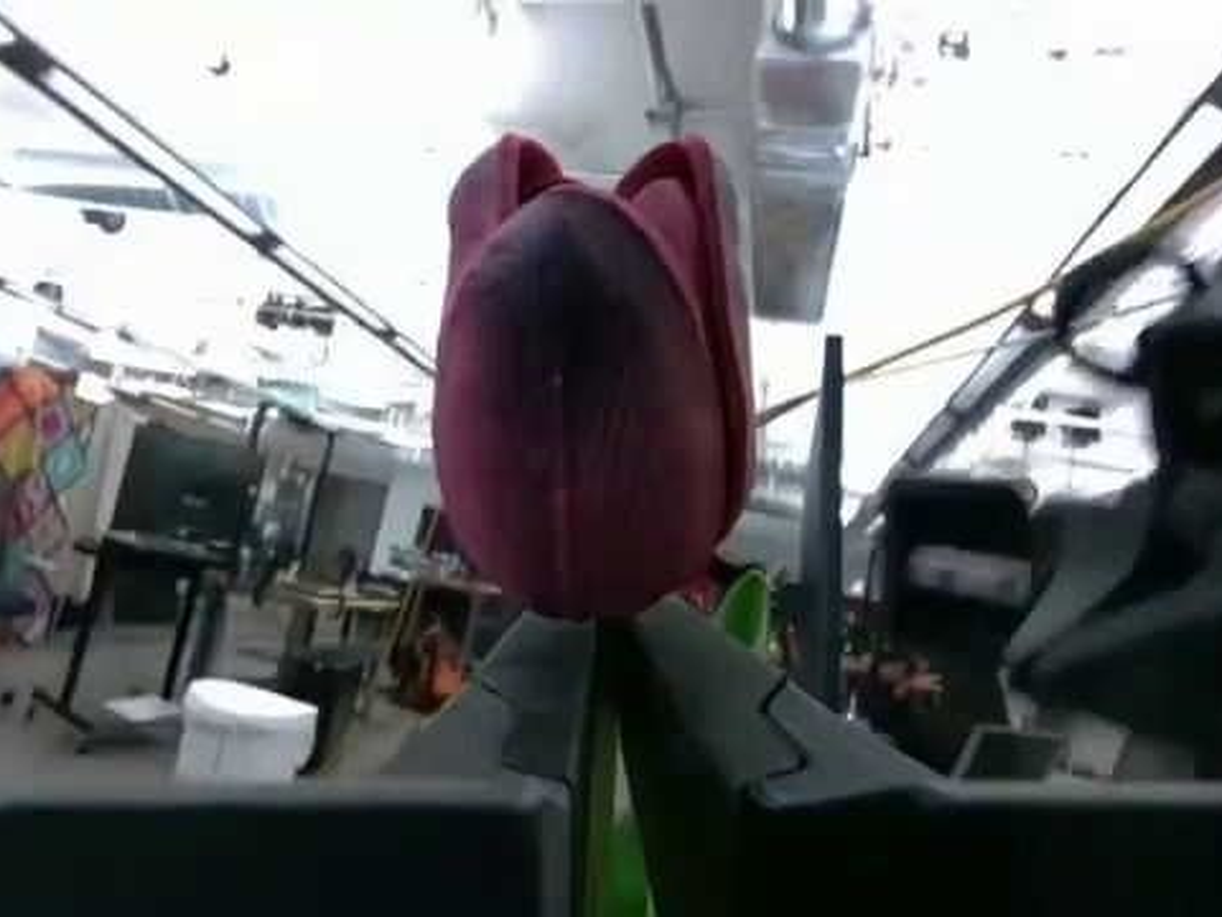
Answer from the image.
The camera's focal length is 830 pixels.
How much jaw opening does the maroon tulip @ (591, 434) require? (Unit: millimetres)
About 30 millimetres.
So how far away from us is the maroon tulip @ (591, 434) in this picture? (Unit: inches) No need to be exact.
About 3 inches.
